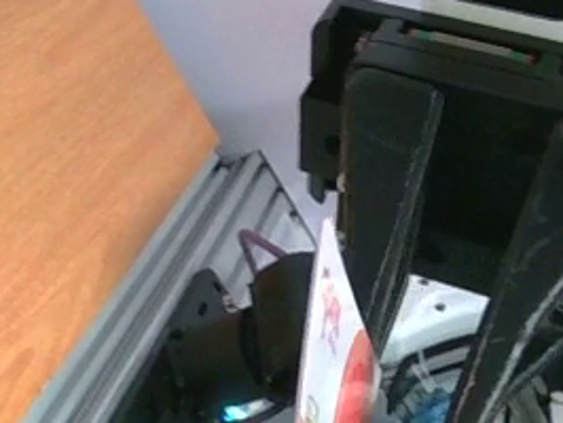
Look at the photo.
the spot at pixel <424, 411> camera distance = 89.0 centimetres
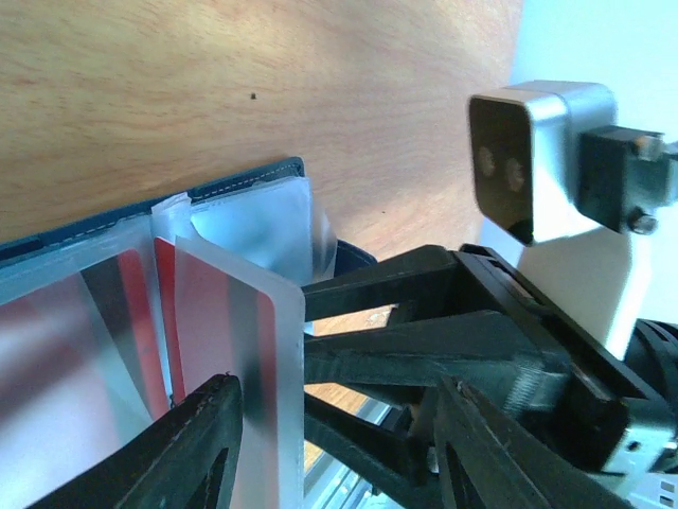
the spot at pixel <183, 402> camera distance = 7.7 centimetres
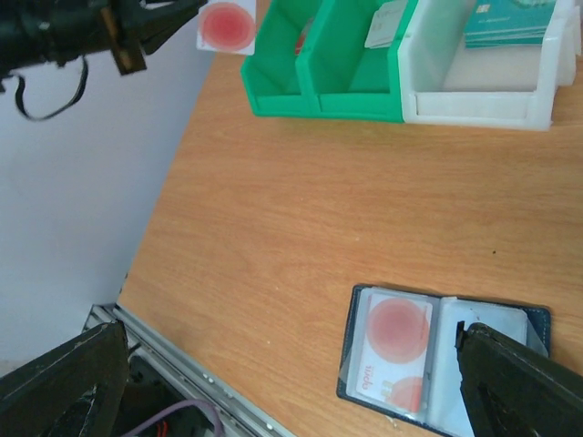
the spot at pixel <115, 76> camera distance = 66.7 centimetres
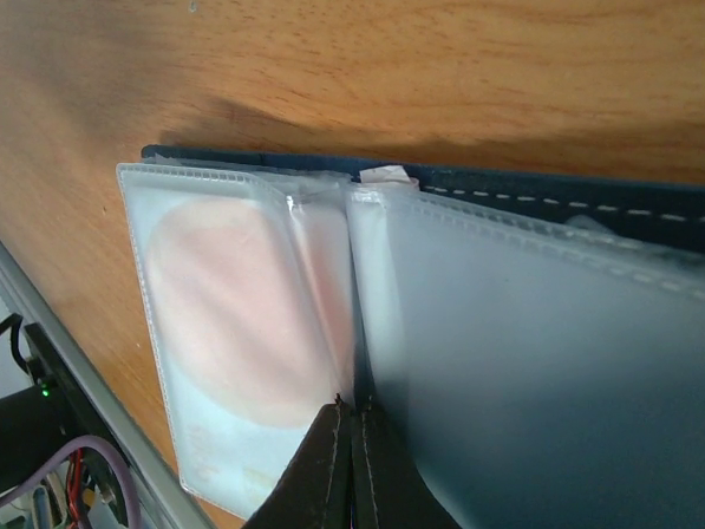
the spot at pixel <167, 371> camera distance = 12.0 centimetres
